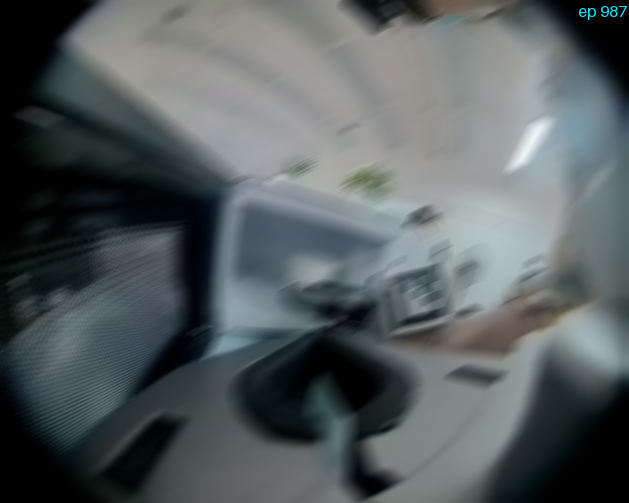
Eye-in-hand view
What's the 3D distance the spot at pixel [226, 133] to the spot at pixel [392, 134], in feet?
The actual distance between the spot at pixel [226, 133] and the spot at pixel [392, 134] is close to 13.8 feet.
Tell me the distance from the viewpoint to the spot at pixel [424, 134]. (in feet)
The spot at pixel [424, 134] is at a depth of 6.9 feet.
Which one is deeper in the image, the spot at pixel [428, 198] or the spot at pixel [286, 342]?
From the camera's viewpoint, the farther of the spot at pixel [286, 342] and the spot at pixel [428, 198] is the spot at pixel [428, 198].
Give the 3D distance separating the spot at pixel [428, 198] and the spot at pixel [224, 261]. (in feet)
The real-world distance between the spot at pixel [428, 198] and the spot at pixel [224, 261] is approximately 12.4 feet.
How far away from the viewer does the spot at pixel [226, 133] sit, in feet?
Measured from the camera, the spot at pixel [226, 133] is 10.0 feet away.
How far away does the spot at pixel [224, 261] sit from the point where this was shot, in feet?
Seen from the camera, the spot at pixel [224, 261] lies at a depth of 0.6 feet.
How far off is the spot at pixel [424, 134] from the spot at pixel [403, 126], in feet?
The Euclidean distance from the spot at pixel [403, 126] to the spot at pixel [424, 134] measures 1.5 feet.
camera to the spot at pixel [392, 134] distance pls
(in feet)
The z-distance from the camera to the spot at pixel [392, 134] is 8.3 feet.
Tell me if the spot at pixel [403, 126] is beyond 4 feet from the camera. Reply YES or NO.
YES
